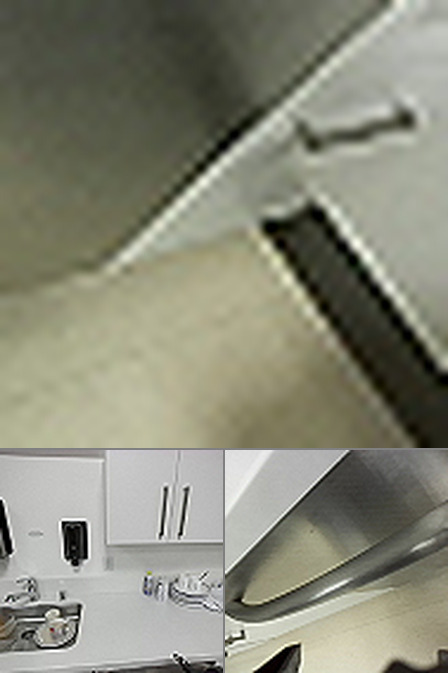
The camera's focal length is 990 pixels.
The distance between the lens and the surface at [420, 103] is 4.8 ft.
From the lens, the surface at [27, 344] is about 4.1 ft away.
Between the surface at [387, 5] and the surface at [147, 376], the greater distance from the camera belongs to the surface at [147, 376].
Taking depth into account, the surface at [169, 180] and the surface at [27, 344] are 1.0 ft apart.
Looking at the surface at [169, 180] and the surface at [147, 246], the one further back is the surface at [147, 246].
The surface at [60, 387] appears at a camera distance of 4.0 ft.
